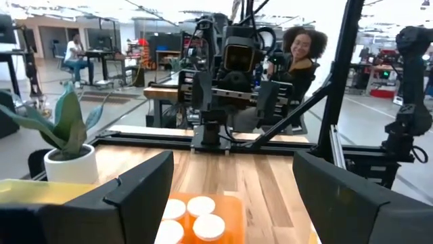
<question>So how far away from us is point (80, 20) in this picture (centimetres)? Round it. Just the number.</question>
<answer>467</answer>
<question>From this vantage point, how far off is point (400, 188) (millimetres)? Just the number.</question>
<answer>2100</answer>
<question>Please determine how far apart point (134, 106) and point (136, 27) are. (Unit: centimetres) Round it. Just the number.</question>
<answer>201</answer>
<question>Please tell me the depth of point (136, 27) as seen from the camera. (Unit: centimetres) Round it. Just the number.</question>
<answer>470</answer>
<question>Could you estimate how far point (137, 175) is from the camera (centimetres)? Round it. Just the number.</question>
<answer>8</answer>
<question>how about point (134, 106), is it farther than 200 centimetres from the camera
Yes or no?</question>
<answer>yes</answer>
